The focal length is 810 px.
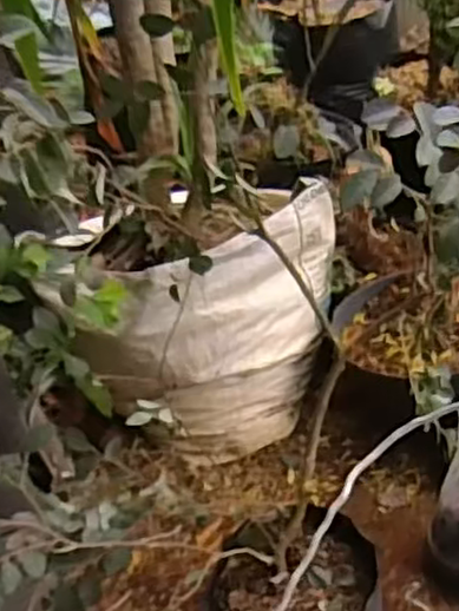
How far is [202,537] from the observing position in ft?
3.19

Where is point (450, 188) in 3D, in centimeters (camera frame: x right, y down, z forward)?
(12.6, -6.7, 45.8)

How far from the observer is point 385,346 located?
1044mm

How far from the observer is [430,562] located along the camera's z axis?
0.89 meters

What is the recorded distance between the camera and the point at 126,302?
952 mm

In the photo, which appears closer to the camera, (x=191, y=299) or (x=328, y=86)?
(x=191, y=299)

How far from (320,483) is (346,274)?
303 mm

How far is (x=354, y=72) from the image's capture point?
1574 mm

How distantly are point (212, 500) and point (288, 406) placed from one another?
0.16 meters

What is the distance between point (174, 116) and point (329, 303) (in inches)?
12.29

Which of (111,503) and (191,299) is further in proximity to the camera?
(191,299)

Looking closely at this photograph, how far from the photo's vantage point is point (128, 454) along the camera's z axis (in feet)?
3.47

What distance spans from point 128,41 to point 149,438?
479 mm

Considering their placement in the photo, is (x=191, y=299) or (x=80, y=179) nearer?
(x=80, y=179)

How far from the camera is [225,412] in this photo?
1013 millimetres

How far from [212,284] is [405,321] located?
0.914ft

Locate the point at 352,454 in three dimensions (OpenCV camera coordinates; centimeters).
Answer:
(16.4, 20.0, 105.8)

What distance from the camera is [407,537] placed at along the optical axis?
36.05 inches

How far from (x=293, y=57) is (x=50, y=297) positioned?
0.90 meters

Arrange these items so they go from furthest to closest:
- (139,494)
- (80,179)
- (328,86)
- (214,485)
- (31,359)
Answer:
(328,86) > (214,485) > (31,359) > (139,494) > (80,179)

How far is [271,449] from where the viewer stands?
3.430ft

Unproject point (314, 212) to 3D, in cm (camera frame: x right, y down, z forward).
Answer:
(11.2, -11.9, 105.8)

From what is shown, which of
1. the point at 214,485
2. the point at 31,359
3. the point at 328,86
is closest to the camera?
the point at 31,359
